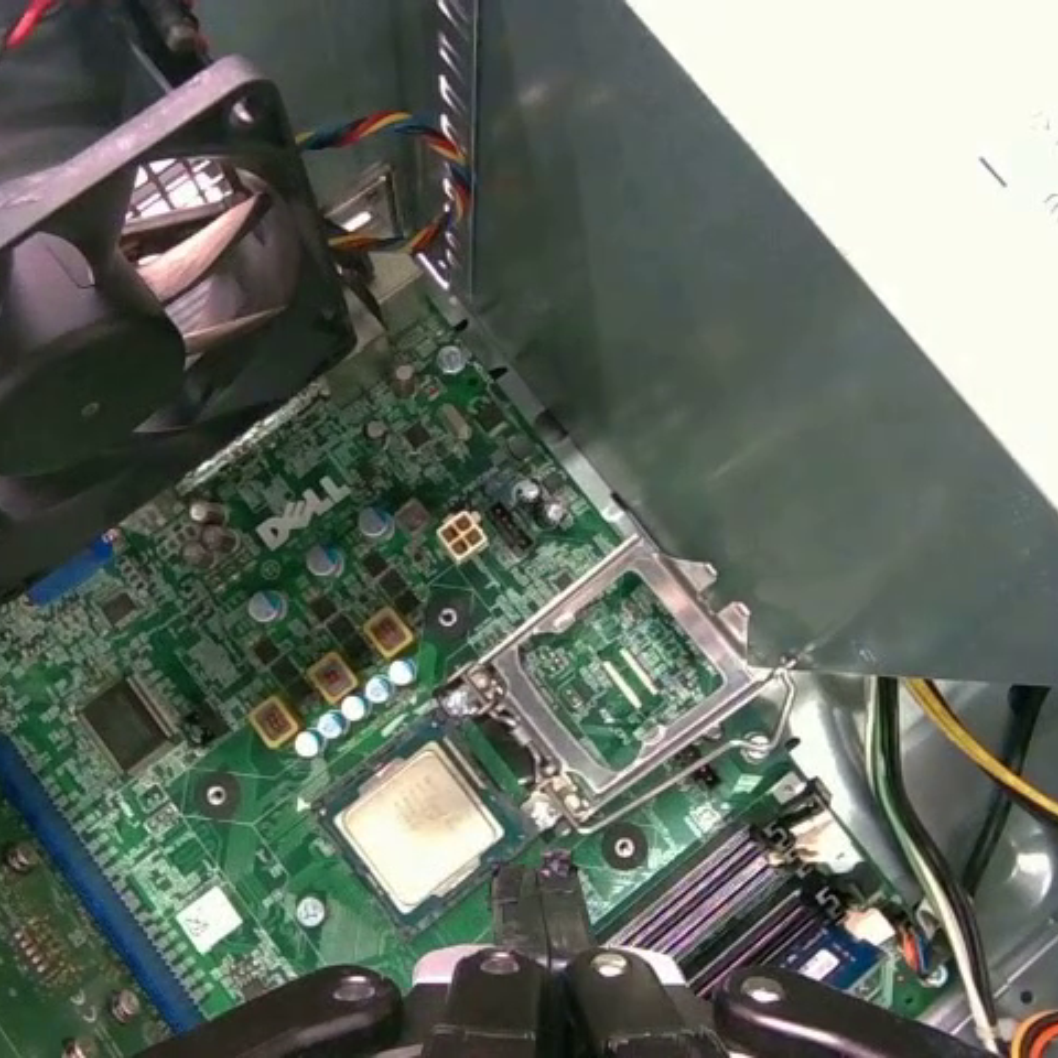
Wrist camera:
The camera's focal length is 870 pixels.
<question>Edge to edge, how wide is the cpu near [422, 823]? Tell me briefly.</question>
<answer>Around 33 mm across.</answer>
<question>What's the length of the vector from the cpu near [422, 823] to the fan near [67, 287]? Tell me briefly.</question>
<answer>Straight line: 151 mm.</answer>
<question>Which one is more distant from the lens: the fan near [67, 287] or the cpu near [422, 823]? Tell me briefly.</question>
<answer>The cpu is deeper.</answer>
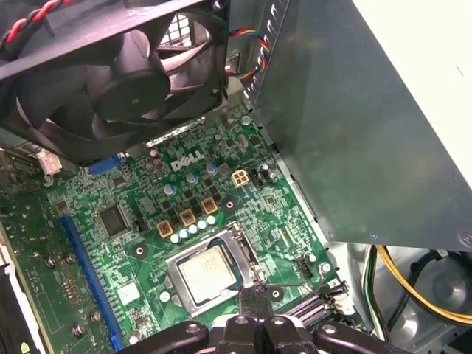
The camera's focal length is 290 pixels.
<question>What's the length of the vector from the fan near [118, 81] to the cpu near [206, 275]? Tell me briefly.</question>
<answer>Straight line: 145 mm.</answer>
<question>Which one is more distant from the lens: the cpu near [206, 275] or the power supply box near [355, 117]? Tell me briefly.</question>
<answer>The cpu is deeper.</answer>
